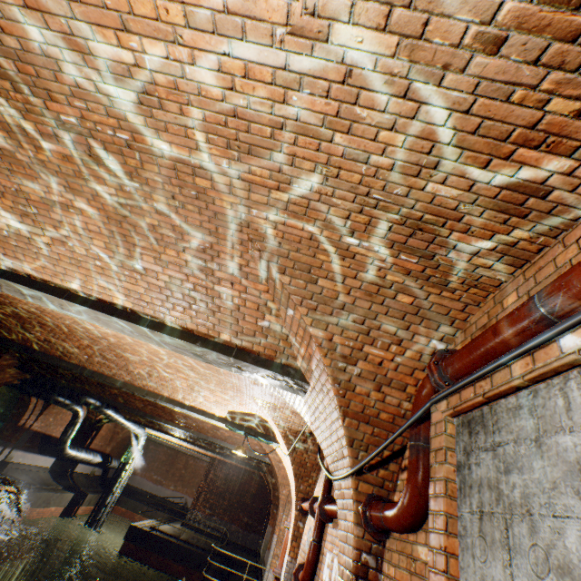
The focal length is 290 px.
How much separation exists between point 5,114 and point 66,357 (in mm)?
7879

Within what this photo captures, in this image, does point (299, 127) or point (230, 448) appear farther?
point (230, 448)

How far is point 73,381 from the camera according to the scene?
12.4 meters

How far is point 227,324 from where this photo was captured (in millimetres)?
3602

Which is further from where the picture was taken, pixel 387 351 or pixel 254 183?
pixel 387 351

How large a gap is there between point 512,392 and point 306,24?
85.2 inches

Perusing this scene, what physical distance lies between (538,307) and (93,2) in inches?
112

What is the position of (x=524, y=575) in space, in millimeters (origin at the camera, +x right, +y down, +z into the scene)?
(1029, 1252, 1278)

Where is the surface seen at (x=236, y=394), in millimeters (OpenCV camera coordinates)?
(-1278, 2460, 6875)

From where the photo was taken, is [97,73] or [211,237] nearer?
[97,73]

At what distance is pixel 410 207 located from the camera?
194cm

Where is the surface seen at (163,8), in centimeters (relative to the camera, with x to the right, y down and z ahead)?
(-63, -141, 145)

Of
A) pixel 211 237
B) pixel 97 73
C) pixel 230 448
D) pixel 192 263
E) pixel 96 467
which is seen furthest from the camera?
pixel 96 467

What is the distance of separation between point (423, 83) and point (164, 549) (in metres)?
21.7

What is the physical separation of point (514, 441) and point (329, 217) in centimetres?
176

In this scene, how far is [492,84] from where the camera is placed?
4.27 feet

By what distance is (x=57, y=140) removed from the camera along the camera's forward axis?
2.43 meters

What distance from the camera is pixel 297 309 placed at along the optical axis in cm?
291

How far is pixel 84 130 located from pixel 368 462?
3.72 m

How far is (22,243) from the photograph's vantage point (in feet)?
12.2

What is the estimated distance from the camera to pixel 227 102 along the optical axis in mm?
1756

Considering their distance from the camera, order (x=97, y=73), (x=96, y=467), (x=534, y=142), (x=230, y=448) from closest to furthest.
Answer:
1. (x=534, y=142)
2. (x=97, y=73)
3. (x=230, y=448)
4. (x=96, y=467)

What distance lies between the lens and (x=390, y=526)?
245 centimetres
